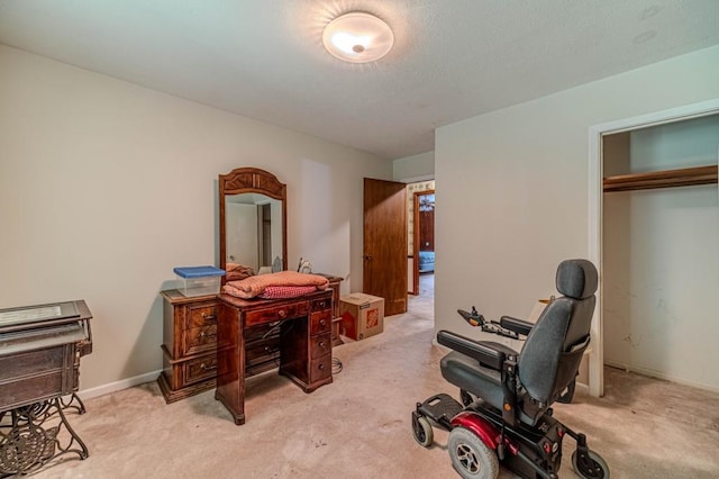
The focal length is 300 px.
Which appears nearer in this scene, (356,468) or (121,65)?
(356,468)

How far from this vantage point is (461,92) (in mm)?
2564

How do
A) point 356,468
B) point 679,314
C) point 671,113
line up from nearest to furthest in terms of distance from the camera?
point 356,468, point 671,113, point 679,314

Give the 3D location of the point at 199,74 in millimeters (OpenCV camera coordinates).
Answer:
(-1226, -1260, 2273)

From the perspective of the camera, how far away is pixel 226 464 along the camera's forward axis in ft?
5.41

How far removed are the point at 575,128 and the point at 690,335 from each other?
201 centimetres

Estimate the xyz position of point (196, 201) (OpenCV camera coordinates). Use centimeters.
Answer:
(-154, -35, 280)

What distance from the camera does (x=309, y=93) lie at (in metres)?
2.57

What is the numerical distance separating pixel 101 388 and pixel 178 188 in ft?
5.63

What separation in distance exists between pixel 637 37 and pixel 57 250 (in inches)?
163

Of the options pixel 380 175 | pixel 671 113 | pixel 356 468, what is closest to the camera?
pixel 356 468

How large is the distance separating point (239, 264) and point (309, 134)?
1796 mm

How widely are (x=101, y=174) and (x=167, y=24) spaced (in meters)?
1.31

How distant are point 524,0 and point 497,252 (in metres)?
2.04

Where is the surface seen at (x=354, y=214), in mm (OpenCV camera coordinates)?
(-73, -367, 4312)

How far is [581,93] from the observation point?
2.44 metres

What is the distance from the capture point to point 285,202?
3396mm

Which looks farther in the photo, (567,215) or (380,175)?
(380,175)

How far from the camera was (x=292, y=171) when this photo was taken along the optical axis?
3.54 meters

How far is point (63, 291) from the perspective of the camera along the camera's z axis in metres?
2.18

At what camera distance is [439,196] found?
3416 millimetres

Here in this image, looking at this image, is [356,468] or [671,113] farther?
[671,113]

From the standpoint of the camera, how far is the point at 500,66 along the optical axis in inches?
85.3
